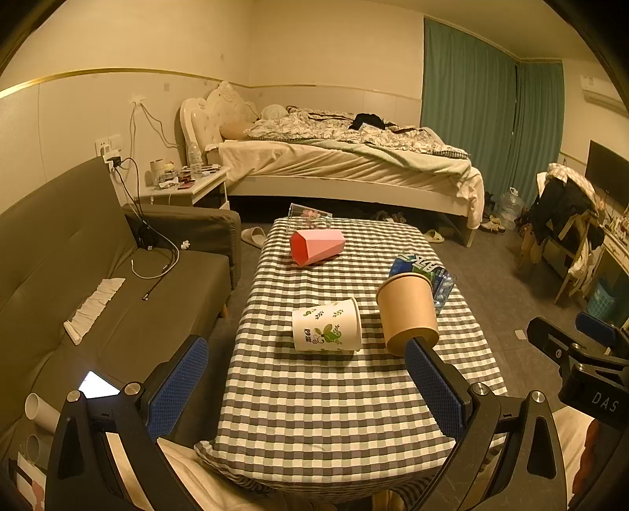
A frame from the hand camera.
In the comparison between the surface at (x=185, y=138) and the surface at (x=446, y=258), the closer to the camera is the surface at (x=185, y=138).
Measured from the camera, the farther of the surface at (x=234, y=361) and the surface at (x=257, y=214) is the surface at (x=257, y=214).
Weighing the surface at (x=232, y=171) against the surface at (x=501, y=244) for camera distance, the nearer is the surface at (x=232, y=171).
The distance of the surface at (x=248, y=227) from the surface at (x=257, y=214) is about 0.19 m.
